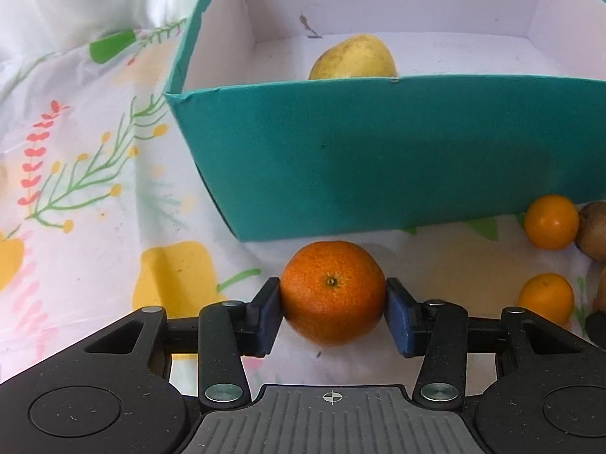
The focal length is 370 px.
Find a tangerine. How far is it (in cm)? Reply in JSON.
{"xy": [331, 282], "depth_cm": 12.8}
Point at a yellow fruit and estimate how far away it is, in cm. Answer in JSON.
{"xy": [361, 55], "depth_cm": 20.5}
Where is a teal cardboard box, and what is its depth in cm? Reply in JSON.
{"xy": [532, 84], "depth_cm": 11.6}
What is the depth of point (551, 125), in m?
0.136
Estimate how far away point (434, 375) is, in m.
0.067
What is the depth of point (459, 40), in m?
0.309
